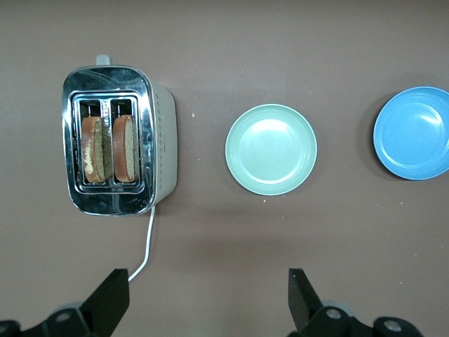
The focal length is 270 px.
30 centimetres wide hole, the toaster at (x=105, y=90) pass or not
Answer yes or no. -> yes
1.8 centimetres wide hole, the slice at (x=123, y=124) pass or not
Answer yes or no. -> no
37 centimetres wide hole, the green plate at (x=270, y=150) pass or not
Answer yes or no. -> yes
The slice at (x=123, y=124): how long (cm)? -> around 10.1 centimetres
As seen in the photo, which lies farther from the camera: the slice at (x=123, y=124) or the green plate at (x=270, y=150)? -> the green plate
